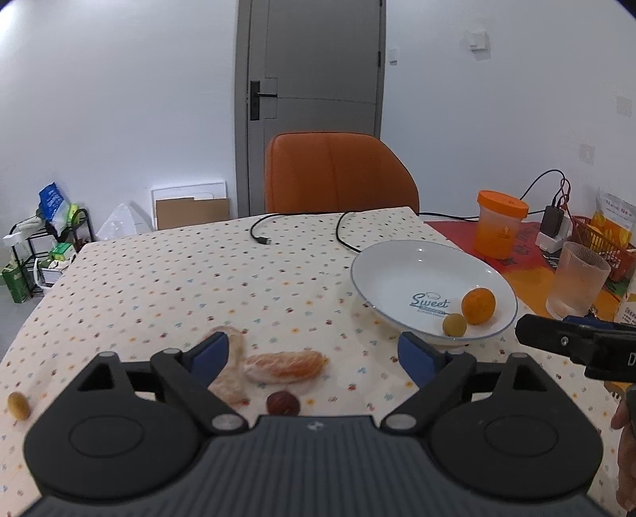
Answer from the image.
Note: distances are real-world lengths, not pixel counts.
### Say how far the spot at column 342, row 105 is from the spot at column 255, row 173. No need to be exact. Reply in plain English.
From the spot at column 342, row 105 to the spot at column 255, row 173 it is 0.7 metres.

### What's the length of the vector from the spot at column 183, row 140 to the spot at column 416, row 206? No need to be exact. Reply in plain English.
The vector from the spot at column 183, row 140 to the spot at column 416, row 206 has a length of 1.4 metres.

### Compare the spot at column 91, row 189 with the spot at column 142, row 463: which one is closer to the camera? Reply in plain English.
In the depth comparison of the spot at column 91, row 189 and the spot at column 142, row 463, the closer one is the spot at column 142, row 463.

